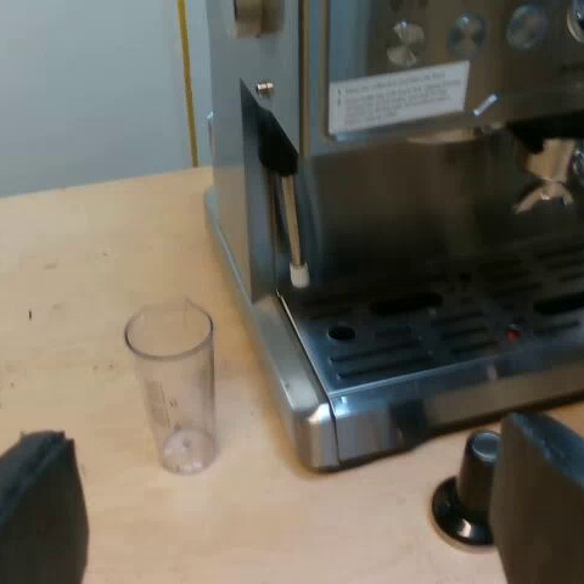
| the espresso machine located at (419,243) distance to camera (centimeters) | 55.1 |
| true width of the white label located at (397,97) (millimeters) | 25 |
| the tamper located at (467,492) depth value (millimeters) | 425 |
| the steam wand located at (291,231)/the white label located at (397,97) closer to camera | white label |
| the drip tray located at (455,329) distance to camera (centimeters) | 50.4 |
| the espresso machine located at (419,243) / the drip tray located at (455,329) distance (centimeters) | 8.0 |
